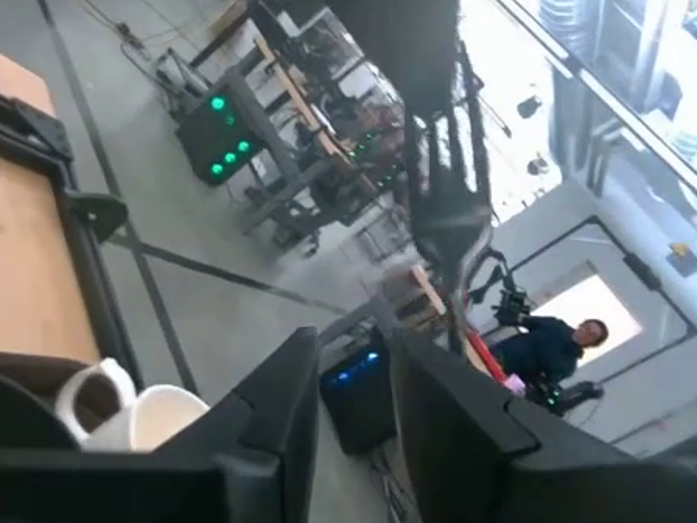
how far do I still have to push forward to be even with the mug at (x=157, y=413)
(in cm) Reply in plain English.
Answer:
The approach depth from the fingertips to the mug at (x=157, y=413) is about 16.2 centimetres.
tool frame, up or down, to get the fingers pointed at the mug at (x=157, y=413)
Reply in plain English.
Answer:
In the gripper frame, pointing straight at the mug at (x=157, y=413) requires the gripper to move down.
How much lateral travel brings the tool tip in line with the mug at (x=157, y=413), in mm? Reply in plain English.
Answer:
Relative to the jaws, the side-to-side position of the mug at (x=157, y=413) is 101 millimetres to the left.
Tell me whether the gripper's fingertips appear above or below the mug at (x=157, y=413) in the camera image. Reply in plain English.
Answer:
The gripper's fingertips appear above the mug at (x=157, y=413) in the camera image.
